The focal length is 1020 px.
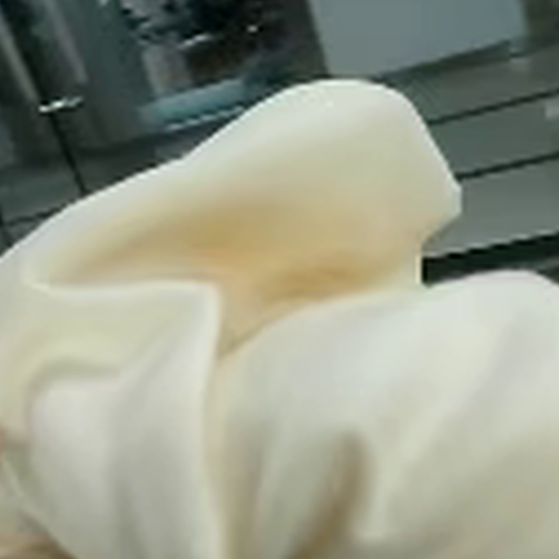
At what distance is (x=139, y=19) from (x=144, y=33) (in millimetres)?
43

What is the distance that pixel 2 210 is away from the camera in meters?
3.601

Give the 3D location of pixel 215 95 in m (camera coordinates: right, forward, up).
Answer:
(-0.216, 3.445, 0.610)

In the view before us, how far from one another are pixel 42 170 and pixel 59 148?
0.104 metres

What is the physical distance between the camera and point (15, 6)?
333.6 centimetres

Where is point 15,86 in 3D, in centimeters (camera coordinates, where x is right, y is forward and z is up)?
(-88.8, 343.3, 64.9)

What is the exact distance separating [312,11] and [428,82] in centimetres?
44.1

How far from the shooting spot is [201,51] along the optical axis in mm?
3391

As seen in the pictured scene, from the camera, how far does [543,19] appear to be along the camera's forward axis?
11.039 feet

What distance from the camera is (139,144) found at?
3512 mm

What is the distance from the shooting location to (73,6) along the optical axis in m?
3.335

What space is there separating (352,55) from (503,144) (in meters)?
0.587

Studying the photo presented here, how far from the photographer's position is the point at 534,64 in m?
3.415

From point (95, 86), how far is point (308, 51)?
713mm

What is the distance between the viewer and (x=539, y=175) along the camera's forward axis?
139.15 inches

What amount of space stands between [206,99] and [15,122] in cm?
66.0

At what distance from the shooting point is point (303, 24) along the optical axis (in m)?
3.361

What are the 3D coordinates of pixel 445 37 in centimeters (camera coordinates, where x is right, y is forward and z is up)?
(52.3, 337.9, 76.4)
